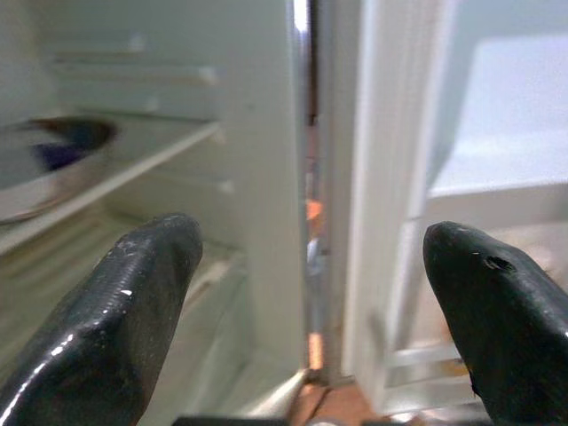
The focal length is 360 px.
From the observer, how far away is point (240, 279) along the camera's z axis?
1.565 feet

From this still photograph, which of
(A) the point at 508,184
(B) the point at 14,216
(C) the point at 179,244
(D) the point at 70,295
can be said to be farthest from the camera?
(A) the point at 508,184

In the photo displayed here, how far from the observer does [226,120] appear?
0.387m

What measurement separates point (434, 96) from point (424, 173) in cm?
5.9

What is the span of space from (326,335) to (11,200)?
42.6 cm

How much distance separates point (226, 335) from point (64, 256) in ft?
0.775

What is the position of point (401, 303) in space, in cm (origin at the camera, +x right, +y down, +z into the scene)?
(11.6, 9.0, 35.9)

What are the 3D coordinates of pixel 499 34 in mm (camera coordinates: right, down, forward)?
(181, -154, 302)

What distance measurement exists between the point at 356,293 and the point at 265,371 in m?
0.236

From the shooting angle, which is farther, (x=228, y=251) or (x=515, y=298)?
(x=228, y=251)

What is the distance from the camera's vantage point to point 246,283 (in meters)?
0.496

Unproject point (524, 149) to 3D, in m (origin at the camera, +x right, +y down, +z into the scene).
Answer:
(0.236, -0.064, 0.353)

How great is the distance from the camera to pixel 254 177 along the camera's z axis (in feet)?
1.364

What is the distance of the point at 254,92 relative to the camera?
0.358 m

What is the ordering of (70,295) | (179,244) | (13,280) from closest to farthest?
(70,295) < (179,244) < (13,280)

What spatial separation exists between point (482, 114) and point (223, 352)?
425 mm

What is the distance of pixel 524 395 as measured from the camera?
0.207 ft

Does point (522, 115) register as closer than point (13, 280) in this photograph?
Yes

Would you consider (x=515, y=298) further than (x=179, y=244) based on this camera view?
No

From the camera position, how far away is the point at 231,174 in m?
0.425

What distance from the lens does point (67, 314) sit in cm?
5.7

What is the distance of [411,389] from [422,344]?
0.233 ft

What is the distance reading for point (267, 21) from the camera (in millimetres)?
316
